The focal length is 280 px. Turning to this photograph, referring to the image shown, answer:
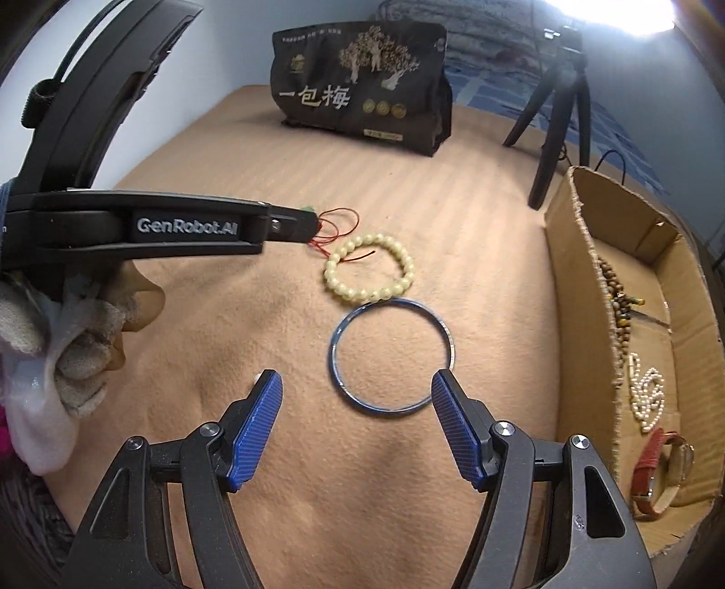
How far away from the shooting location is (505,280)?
0.573 ft

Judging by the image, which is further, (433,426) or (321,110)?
(321,110)

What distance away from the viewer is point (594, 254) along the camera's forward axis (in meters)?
0.104

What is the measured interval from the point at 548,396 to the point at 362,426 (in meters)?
0.111

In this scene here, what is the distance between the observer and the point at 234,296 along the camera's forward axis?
0.182 m

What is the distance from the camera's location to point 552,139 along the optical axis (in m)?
0.183

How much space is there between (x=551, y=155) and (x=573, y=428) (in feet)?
0.782

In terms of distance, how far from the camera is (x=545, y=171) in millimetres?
203

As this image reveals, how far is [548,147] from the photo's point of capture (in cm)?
19.1

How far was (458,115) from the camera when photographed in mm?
329

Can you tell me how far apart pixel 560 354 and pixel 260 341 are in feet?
0.622

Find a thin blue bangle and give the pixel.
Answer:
[391,357]

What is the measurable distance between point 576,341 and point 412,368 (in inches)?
3.85

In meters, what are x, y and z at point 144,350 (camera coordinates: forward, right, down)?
(0.164, -0.161, 0.037)

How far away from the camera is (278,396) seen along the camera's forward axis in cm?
11.0

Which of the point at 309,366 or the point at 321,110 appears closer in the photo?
the point at 309,366

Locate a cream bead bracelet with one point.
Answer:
[369,267]

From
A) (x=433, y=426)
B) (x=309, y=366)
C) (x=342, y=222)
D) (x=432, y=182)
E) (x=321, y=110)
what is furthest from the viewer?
(x=321, y=110)

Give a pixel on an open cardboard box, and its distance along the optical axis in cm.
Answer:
[576, 290], 12.6 cm

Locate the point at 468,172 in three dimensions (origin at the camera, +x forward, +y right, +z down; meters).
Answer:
(0.245, 0.112, -0.130)
